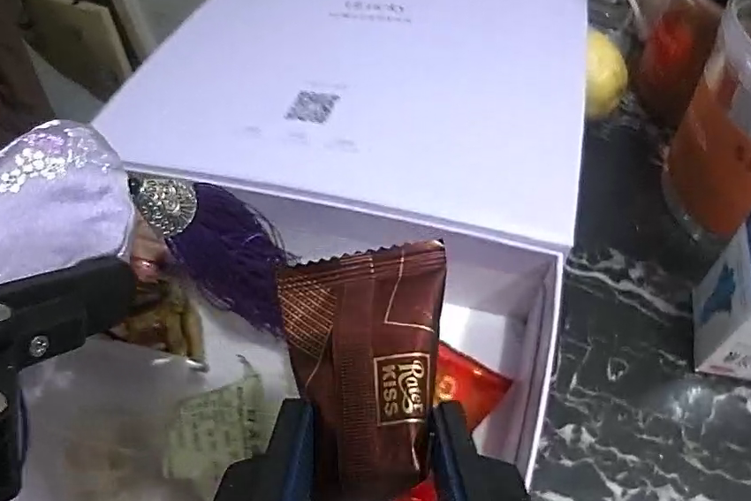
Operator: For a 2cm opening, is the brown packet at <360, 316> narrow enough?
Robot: No
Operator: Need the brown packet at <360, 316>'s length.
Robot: 5.6cm
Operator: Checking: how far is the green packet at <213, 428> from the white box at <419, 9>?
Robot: 22.4cm
